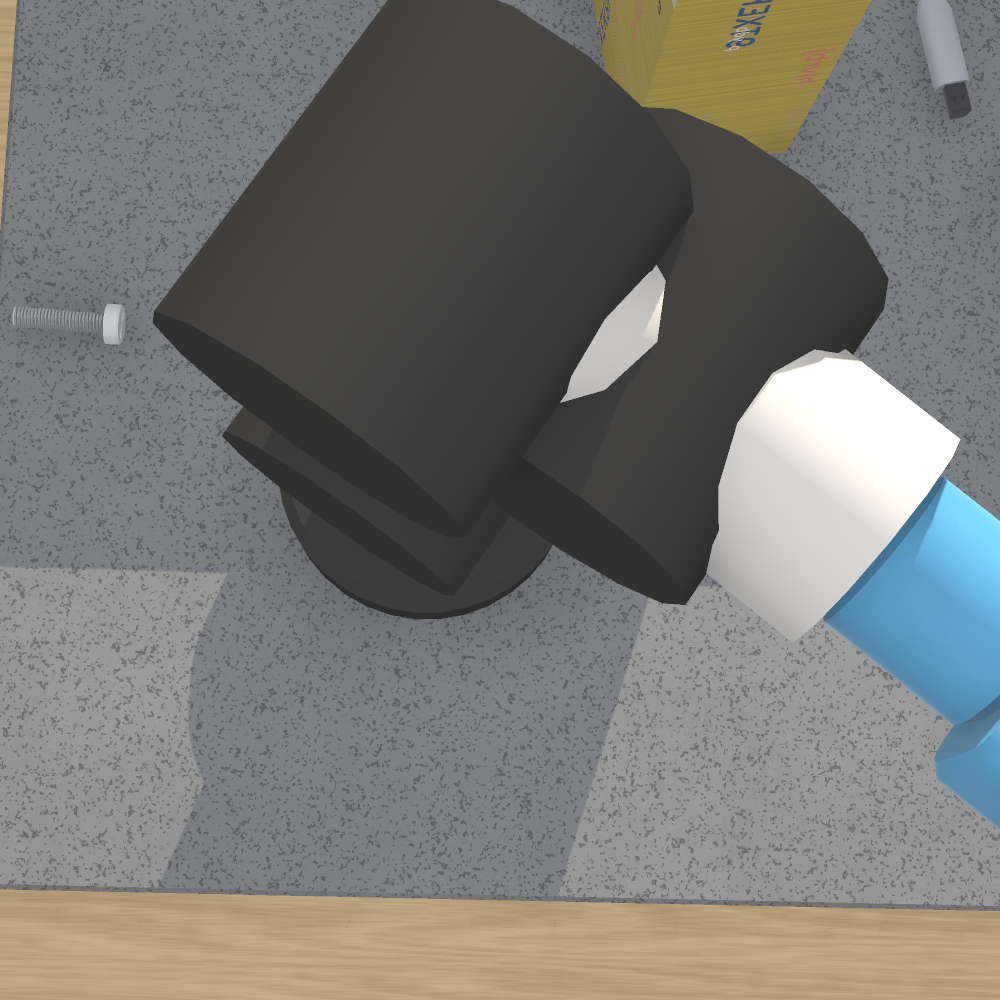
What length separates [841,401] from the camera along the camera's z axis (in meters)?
0.39

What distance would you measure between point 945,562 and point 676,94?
0.26 meters

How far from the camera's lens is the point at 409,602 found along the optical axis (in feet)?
1.99

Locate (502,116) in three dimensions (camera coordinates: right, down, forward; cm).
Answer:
(0.0, -7.6, 33.8)

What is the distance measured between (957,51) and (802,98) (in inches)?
3.68

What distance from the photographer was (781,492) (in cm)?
38.3

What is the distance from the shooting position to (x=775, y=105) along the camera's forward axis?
24.48 inches

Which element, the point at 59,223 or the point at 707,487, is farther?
the point at 59,223

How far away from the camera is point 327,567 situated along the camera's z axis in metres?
0.61

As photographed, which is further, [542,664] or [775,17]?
[542,664]

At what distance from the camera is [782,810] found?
0.64 metres

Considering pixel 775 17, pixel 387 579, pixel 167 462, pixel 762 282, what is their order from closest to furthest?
pixel 762 282 < pixel 775 17 < pixel 387 579 < pixel 167 462

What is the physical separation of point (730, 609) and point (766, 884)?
0.335ft

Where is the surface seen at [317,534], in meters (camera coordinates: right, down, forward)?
(-0.065, 0.012, 0.609)

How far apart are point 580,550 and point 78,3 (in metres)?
0.37

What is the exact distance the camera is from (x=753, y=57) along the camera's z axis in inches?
22.59

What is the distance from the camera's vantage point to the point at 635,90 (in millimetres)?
615
